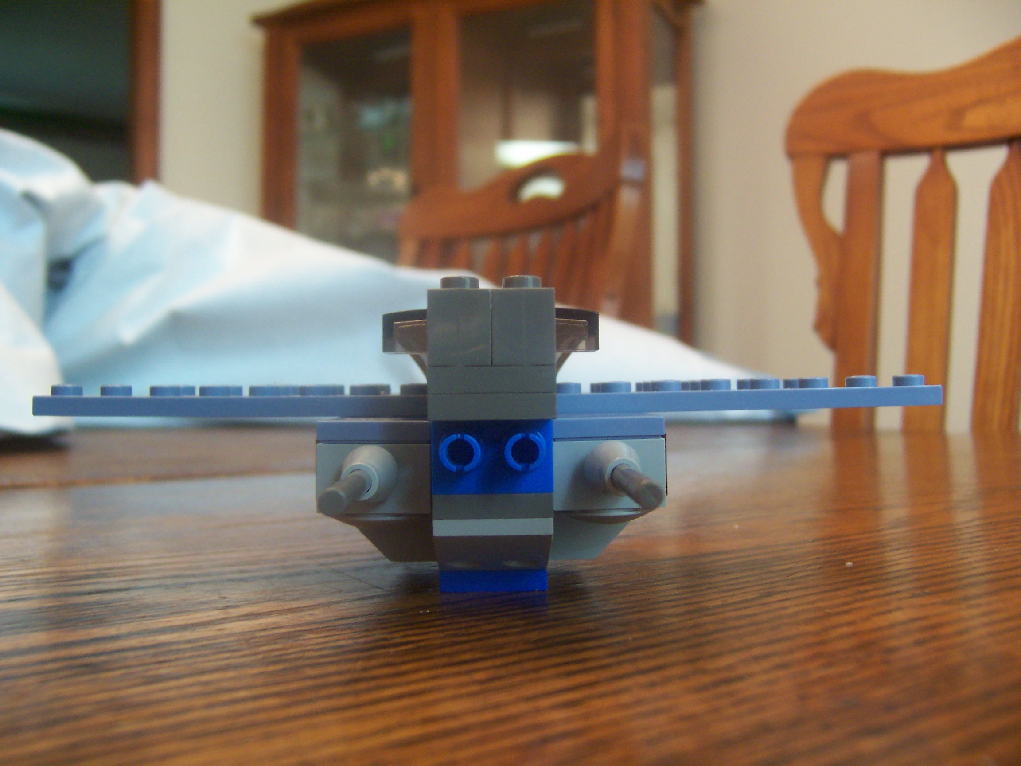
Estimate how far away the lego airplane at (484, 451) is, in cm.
15.9
